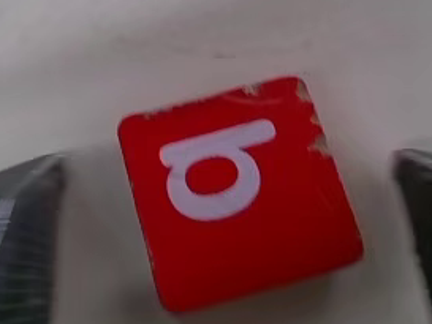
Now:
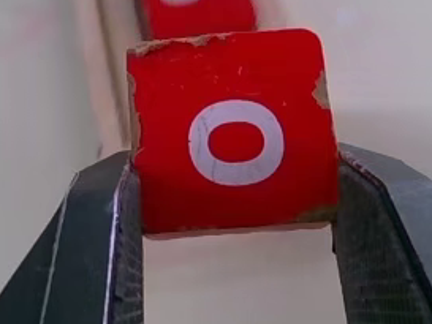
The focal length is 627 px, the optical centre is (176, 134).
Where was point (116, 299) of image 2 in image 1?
on the gripper
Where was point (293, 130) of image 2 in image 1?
moved
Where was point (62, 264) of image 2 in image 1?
on the gripper
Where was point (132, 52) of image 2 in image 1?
moved
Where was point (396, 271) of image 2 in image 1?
on the gripper
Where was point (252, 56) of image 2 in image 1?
moved
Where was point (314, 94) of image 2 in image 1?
moved
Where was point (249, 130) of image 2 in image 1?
moved
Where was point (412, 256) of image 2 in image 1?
on the gripper
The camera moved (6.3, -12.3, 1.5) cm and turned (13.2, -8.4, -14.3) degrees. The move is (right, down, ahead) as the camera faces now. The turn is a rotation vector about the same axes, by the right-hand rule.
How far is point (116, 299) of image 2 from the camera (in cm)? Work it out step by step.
Match in image 1: it moves with the camera, so can't triangulate
Depth by eye ≈ 6.5 cm
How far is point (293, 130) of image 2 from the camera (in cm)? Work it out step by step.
Match in image 1: it moved, so can't triangulate
Depth by eye ≈ 9.6 cm
